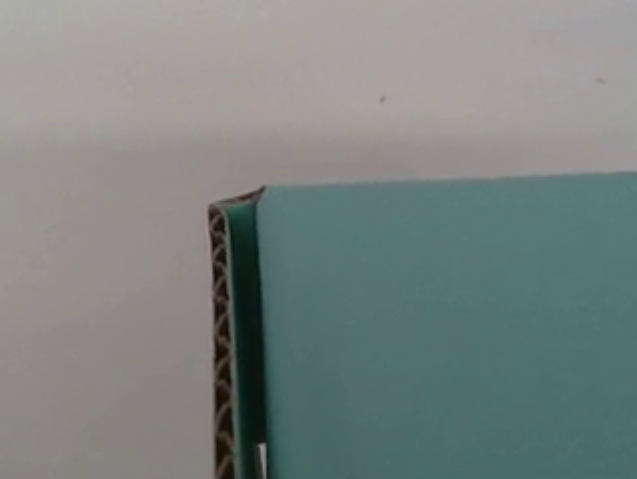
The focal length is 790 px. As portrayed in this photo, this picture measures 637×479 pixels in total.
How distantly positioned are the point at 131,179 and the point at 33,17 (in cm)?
8.1

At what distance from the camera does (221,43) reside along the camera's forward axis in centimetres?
33.2

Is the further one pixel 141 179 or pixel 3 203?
pixel 141 179

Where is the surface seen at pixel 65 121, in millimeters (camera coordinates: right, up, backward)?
(-91, 42, -283)

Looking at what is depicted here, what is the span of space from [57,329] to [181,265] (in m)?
0.048

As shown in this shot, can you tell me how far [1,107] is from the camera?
0.277 metres

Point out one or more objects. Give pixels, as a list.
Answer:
- box (583,359)

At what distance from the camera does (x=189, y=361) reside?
24.8 centimetres

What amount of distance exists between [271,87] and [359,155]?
1.80 inches

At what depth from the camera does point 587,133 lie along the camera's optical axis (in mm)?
383

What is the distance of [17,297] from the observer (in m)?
0.239

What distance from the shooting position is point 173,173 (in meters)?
0.287

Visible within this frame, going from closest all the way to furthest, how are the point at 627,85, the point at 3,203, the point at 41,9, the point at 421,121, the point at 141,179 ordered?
the point at 3,203 < the point at 141,179 < the point at 41,9 < the point at 421,121 < the point at 627,85

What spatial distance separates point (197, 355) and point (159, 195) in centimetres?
6.3

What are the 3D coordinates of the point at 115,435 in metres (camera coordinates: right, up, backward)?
(-0.060, -0.058, -0.226)

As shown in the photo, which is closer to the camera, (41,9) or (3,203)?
(3,203)

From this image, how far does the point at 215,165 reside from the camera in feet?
0.969

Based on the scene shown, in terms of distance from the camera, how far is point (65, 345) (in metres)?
0.236
